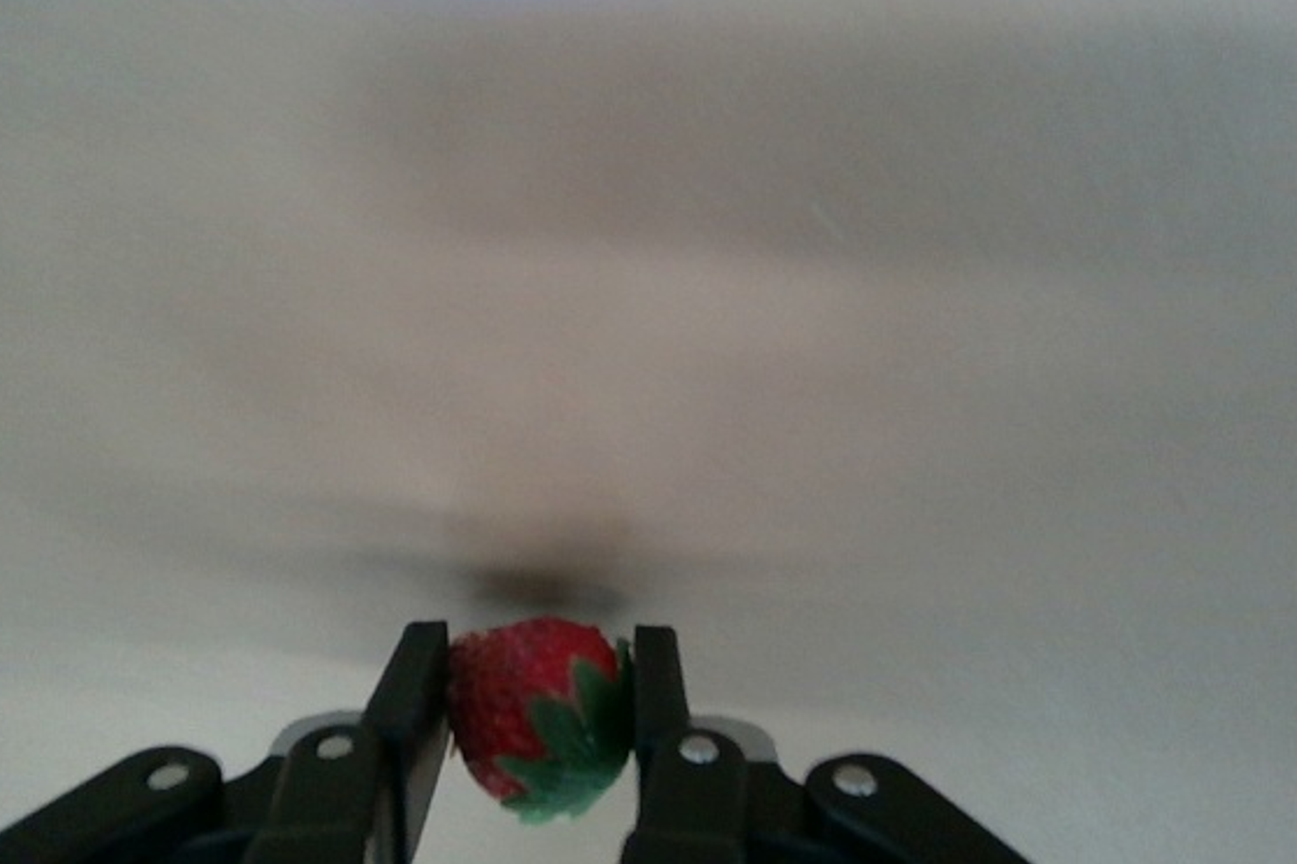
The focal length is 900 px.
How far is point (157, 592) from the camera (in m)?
0.167
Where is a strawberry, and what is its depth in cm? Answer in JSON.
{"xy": [539, 685], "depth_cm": 14.1}
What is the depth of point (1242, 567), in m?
0.155
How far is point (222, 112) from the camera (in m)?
0.128
